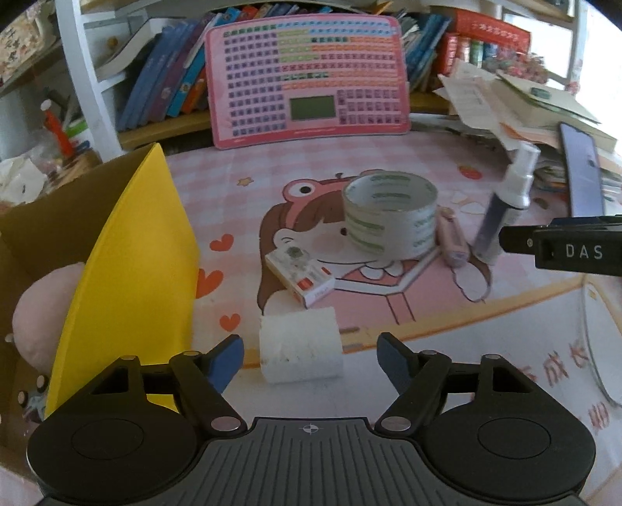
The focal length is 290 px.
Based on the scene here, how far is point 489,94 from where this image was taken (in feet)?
1.137

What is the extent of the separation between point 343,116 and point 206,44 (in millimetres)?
256

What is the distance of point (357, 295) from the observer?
22.5 cm

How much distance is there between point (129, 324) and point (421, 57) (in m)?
0.598

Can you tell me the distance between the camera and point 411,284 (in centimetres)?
22.9

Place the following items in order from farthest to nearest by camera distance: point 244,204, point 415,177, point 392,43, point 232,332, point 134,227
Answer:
point 392,43 > point 244,204 > point 415,177 > point 232,332 > point 134,227

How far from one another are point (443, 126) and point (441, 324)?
16.46 inches

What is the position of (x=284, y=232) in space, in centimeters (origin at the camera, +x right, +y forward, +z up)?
(-2.7, 27.8, 3.4)

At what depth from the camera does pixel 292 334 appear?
0.176 m

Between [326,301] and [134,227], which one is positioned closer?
[134,227]

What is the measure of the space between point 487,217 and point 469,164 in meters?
0.204

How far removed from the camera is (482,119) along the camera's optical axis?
0.311 metres

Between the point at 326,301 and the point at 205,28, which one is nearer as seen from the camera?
the point at 326,301

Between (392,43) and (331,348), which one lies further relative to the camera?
(392,43)

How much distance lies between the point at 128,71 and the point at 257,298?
540 millimetres

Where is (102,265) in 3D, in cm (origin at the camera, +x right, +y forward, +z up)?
(-9.4, 10.6, 0.1)

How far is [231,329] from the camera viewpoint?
8.26 inches

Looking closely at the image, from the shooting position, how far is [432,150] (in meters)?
0.388

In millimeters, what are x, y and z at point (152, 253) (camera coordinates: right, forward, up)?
(-99, 159, 9)

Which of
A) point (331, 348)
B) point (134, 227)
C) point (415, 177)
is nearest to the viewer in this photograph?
point (134, 227)

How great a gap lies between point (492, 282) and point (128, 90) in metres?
0.663

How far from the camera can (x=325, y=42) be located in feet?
1.152

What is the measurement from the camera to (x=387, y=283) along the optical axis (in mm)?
232
